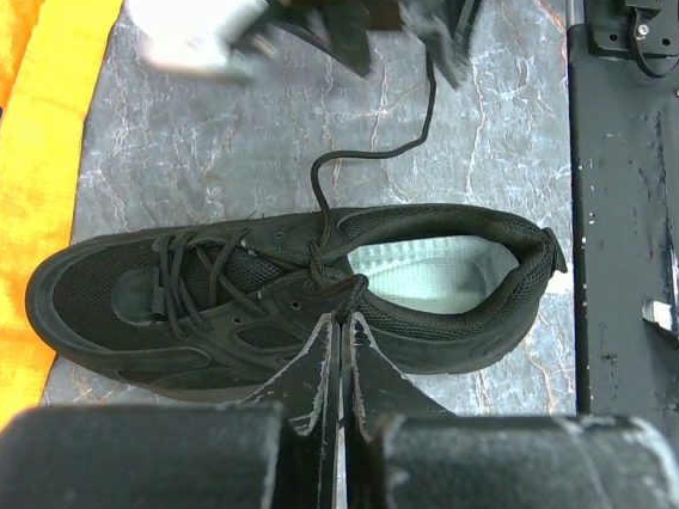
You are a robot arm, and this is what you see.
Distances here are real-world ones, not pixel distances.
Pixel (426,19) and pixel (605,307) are 22cm apart.
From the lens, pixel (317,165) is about 32cm away.
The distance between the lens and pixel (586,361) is 30cm.
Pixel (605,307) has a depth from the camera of 31cm.
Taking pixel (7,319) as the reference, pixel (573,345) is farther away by 4cm.
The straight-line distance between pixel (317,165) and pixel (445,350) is 16cm.
